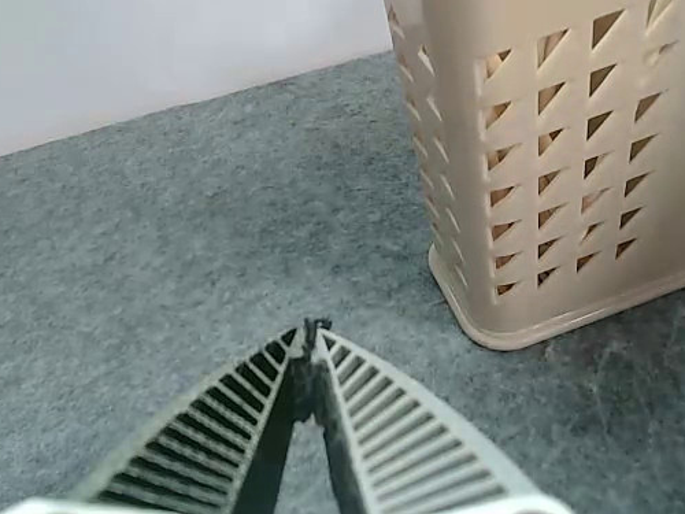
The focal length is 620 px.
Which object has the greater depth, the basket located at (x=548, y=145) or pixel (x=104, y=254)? pixel (x=104, y=254)
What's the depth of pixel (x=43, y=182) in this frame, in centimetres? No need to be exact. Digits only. 43
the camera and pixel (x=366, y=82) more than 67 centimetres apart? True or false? False
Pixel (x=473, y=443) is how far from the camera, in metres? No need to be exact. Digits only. 0.09
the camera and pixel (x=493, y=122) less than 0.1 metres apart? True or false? False
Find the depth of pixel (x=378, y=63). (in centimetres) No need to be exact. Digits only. 44
